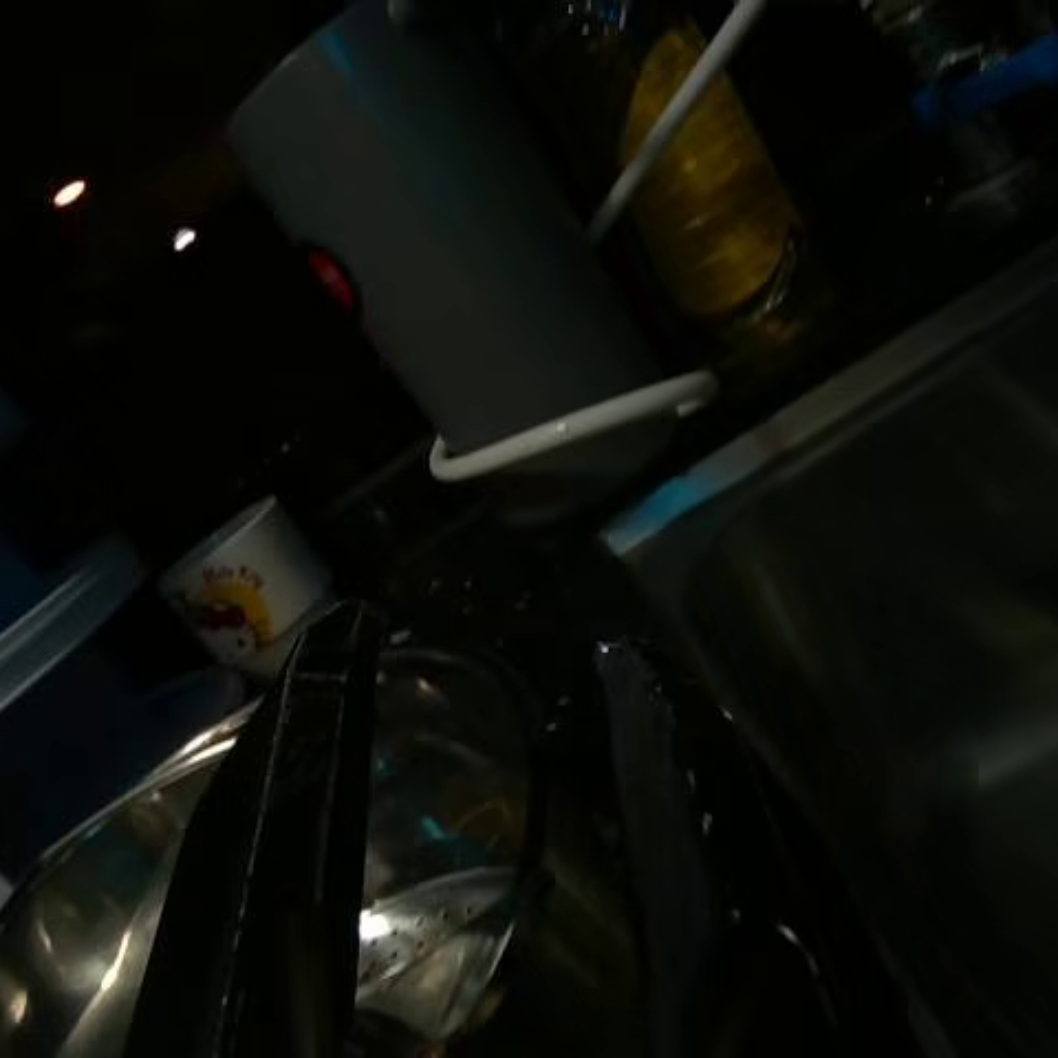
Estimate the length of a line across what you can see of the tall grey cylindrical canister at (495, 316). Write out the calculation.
Real span: about 24.2 cm
Edge pixels: (301, 46), (615, 483)
Apparent span = sqrt((615 - 301)^2 + (483 - 46)^2) = 538 px
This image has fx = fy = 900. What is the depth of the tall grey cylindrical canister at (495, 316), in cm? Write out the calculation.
Distance = focal length * real span / apparent span = 900 * 24.2 / 538 = 40.5 cm
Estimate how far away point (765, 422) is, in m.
0.446
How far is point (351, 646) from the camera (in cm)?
9.4
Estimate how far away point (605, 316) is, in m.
0.434
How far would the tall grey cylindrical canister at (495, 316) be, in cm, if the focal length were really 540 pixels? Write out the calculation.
Distance = focal length * real span / apparent span = 540 * 24.2 / 538 = 24.3 cm
